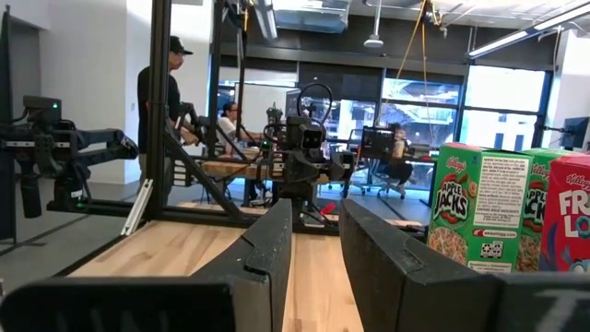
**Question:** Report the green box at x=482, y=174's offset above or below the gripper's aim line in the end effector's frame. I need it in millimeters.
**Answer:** 33 mm down.

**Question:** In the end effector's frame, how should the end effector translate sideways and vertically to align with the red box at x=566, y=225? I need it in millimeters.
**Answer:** 199 mm to the right and 69 mm down.

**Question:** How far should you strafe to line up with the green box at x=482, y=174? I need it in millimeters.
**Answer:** 136 mm to the right.

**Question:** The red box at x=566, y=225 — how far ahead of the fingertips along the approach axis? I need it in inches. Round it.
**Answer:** 4 in.

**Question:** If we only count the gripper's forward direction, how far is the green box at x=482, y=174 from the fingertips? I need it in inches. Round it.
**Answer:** 5 in.

